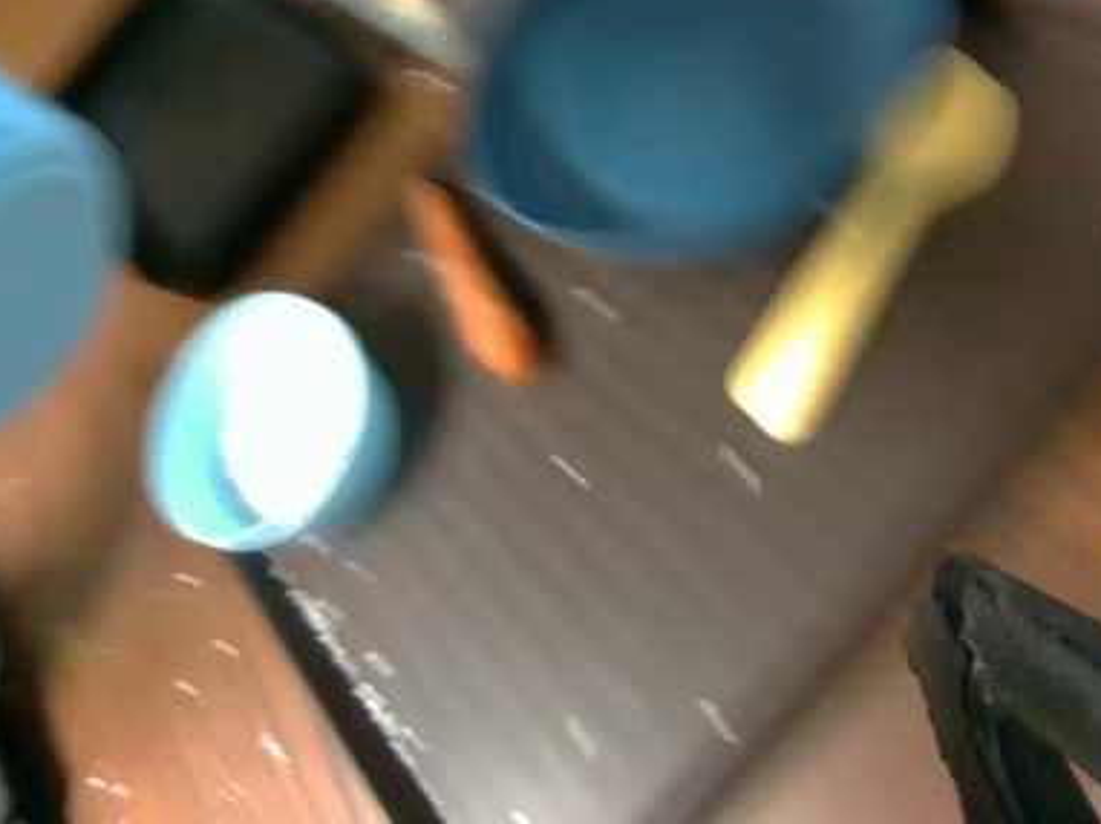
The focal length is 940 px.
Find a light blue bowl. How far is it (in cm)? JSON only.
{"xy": [278, 416], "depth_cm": 46.8}
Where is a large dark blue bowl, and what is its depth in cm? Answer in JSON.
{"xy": [713, 41], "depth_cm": 43.9}
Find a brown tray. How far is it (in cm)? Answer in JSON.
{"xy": [623, 566], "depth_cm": 36.2}
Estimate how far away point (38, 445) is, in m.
0.590
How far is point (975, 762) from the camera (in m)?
0.086
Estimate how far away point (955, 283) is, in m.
0.340
